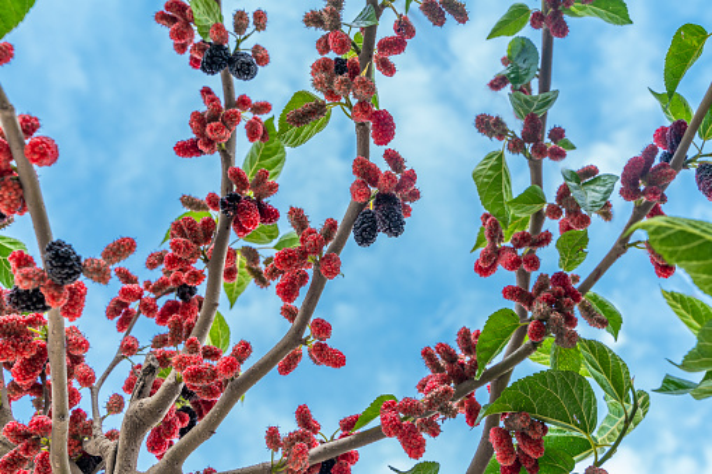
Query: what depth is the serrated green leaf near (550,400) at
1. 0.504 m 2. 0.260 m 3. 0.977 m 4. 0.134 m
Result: 1
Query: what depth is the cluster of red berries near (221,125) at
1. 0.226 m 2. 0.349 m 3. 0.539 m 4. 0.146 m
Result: 3
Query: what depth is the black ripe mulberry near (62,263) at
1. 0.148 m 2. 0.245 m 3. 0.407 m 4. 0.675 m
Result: 3
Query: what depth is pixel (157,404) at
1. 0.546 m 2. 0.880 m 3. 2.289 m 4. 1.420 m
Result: 1
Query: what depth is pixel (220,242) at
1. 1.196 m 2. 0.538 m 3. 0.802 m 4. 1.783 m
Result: 2
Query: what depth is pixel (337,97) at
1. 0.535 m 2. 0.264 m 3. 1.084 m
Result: 1
